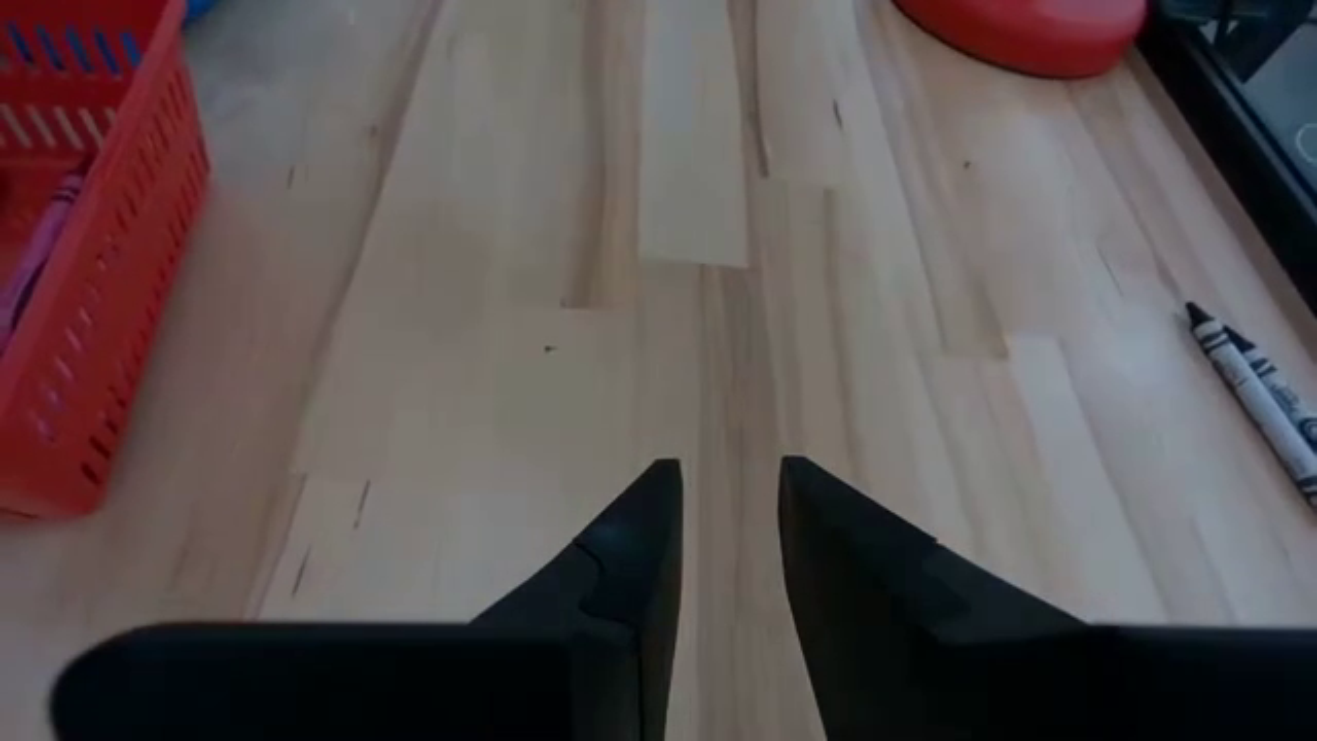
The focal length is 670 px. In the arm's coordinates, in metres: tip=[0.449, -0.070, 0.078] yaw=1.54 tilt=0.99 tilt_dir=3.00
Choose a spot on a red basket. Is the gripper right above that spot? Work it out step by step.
Red basket: at (93, 71)
Where the gripper would land: (654, 623)
Gap right in the image ≈ -0.179 m
Gap up in the image ≈ 0.141 m
Image right, in the arm's axes = (cos(yaw), sin(yaw)) = (cos(1.54), sin(1.54)) = (0.031, 1.000)
Image up, in the arm's axes = (-sin(yaw), cos(yaw)) = (-1.000, 0.031)
Move = gap right * image right + gap up * image up = -0.179 * (0.031, 1.000) + 0.141 * (-1.000, 0.031) = (-0.147, -0.175) m
New position = tip + move = (0.449, -0.070) + (-0.147, -0.175) = (0.302, -0.245) m
Distance to move = sqrt((-0.147)^2 + (-0.175)^2) = 0.229 m
Lined up (within 0.02 m)? 0.229 >= 0.02, so no
